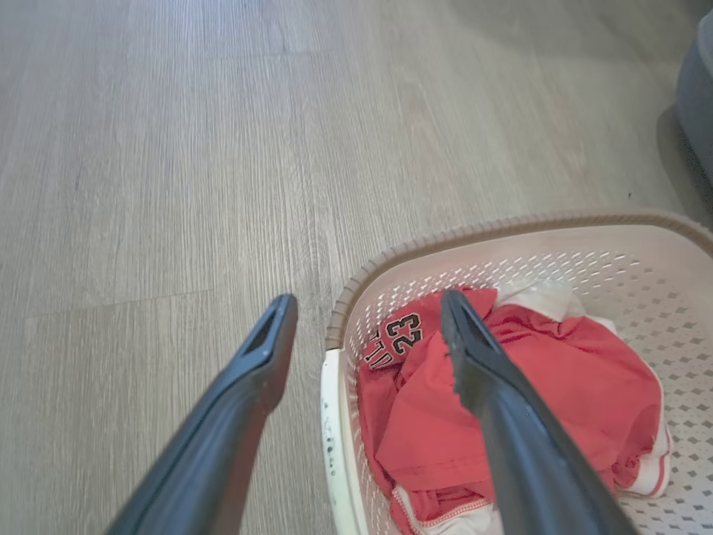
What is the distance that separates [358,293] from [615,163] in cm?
42.5

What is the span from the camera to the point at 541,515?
0.171 feet

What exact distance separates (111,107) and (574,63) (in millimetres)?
635

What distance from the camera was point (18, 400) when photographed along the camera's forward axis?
1.139 feet

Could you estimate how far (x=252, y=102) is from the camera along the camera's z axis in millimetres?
465

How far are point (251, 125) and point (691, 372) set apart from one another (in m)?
0.509

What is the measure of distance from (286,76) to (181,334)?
34.8 cm

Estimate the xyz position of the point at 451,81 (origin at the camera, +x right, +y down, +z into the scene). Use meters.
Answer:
(0.130, -0.256, 0.482)

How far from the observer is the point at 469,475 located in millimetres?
262

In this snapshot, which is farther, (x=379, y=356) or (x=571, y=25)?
(x=571, y=25)

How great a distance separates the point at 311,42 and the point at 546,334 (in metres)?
0.477

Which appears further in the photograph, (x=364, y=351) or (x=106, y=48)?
(x=106, y=48)

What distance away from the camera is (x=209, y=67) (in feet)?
1.581

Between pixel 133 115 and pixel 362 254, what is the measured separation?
1.109 ft

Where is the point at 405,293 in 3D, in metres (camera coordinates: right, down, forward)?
(0.039, 0.021, 0.289)

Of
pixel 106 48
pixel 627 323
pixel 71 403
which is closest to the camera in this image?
pixel 627 323

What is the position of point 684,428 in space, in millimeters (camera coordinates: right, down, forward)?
(262, 130, 269)

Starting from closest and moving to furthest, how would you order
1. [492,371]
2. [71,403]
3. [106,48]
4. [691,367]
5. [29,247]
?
[492,371] → [691,367] → [71,403] → [29,247] → [106,48]

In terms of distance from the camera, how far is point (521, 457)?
0.061 meters

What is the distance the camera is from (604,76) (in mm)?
490

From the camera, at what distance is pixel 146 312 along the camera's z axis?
37.4 centimetres

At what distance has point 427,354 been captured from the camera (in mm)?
275

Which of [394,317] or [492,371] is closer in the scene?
[492,371]
